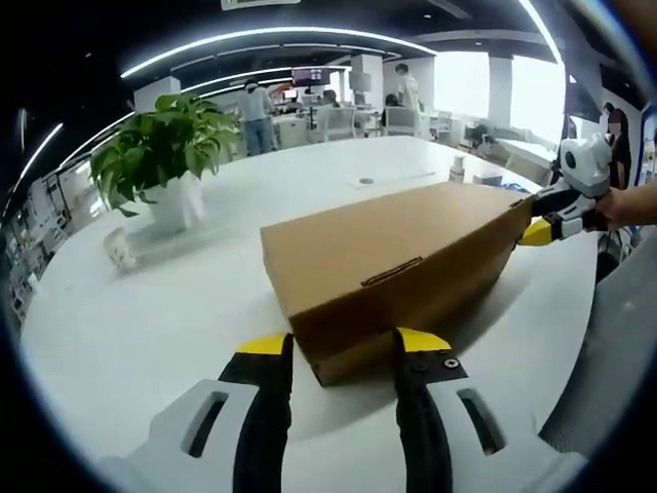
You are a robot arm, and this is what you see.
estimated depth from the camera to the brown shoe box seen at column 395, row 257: 128 mm
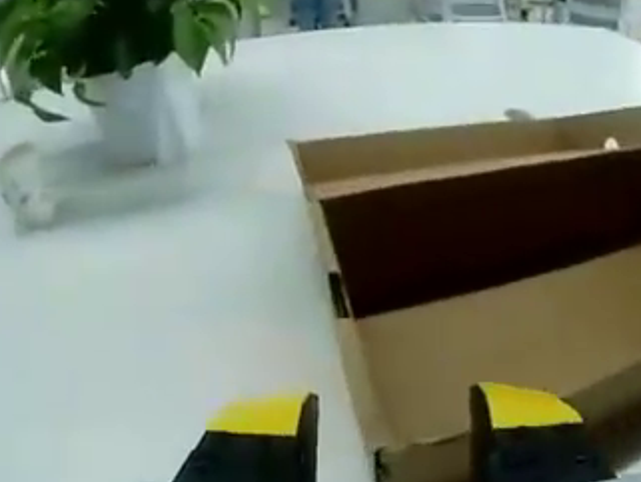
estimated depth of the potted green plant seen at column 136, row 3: 346 mm
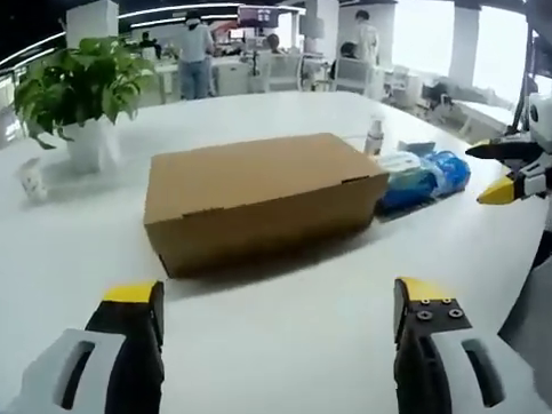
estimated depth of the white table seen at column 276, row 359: 197 mm
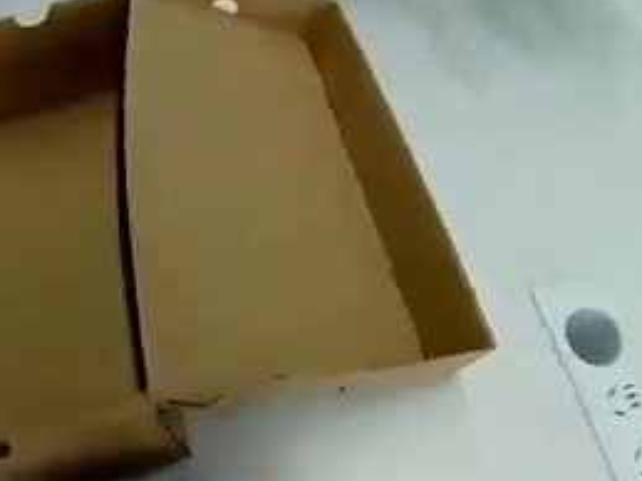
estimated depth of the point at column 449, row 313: 263 mm
